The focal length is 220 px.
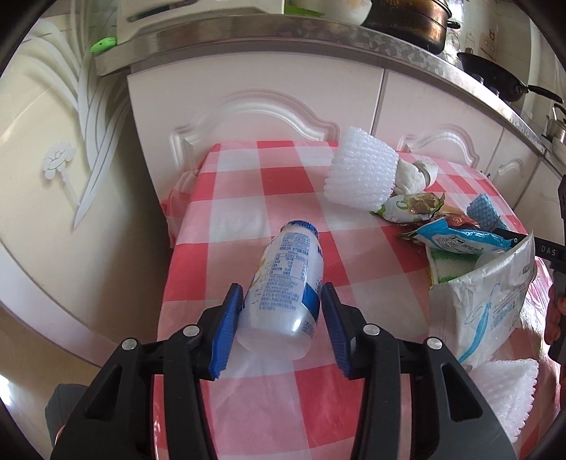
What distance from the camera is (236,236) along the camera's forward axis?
19.0 centimetres

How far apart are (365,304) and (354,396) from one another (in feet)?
0.231

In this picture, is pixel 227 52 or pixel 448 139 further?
pixel 448 139

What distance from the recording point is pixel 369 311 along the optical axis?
0.148m

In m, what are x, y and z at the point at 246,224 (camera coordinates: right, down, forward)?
(-0.035, -0.009, 0.200)

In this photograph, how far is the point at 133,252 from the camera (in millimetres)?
413

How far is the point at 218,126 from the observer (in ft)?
0.982

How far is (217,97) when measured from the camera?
0.865 feet

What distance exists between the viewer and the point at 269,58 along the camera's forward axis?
229 mm

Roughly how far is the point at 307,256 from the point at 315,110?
0.272 metres

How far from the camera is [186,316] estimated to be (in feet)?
0.451

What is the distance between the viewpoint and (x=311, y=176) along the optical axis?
25.9 cm

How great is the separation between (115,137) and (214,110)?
8.80 inches

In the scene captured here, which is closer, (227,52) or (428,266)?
(428,266)

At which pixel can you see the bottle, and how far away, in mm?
(284,288), 100 mm

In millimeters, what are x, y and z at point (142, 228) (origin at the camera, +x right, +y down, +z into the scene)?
(-350, -13, 452)

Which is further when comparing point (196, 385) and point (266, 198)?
point (266, 198)

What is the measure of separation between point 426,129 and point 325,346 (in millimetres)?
419
